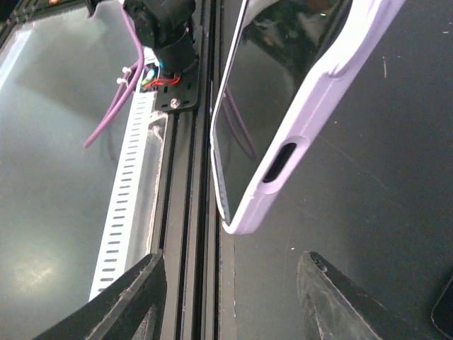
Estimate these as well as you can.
Question: Do you need to move left to be aligned with the phone at column 283, row 64? Write 1 for yes and 0 for no.
Answer: 0

Question: How much up or down, in gripper terms, separates the jaws' aim from the phone at column 283, row 64? Reply in plain English.
Answer: 64 millimeters up in the wrist view.

Question: Along the approach direction, how far is the phone at column 283, row 64 past the fingertips? Reply in plain English.
Answer: 26 millimeters more.

